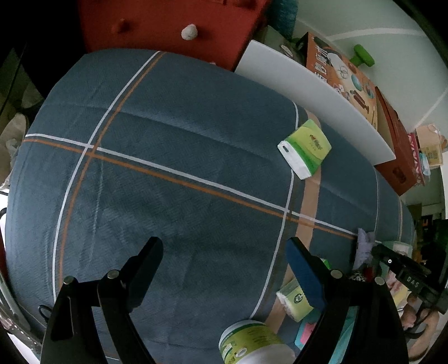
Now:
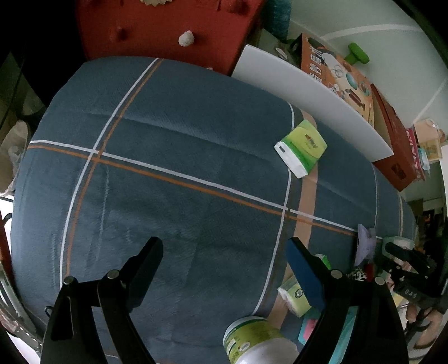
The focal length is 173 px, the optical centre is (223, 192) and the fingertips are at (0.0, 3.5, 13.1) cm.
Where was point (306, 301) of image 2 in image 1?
[305, 302]
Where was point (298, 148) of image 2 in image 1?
[302, 148]
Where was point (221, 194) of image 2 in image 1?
[222, 194]
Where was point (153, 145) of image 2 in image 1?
[152, 141]
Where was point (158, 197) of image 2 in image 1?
[156, 196]
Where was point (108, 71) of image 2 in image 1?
[106, 63]
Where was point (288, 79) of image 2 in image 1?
[292, 77]
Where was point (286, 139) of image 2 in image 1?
[290, 138]
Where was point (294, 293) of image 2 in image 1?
[293, 298]
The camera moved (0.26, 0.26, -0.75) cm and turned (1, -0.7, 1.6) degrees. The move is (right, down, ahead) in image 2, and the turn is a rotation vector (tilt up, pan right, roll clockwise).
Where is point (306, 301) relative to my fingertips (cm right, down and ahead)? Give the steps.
Same point in image 1: (305, 302)
Lens distortion: too large to triangulate
Estimated depth ≈ 14.3 cm
Right of the camera ≈ 8.9 cm
Down from the camera ≈ 11.7 cm
Offset = (right, down, depth) − fingertips = (8.9, 11.7, 14.3) − (0.0, 3.5, 13.1) = (8.9, 8.2, 1.2) cm
Between the fingers? no
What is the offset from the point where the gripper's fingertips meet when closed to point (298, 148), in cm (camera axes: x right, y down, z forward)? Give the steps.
Same point in image 1: (302, 148)
Lens distortion: too large to triangulate
Estimated depth ≈ 17.0 cm
Right of the camera ≈ 8.2 cm
Down from the camera ≈ -4.8 cm
Offset = (right, down, depth) − fingertips = (8.2, -4.8, 17.0) − (0.0, 3.5, 13.1) = (8.2, -8.3, 3.9) cm
Between the fingers? no
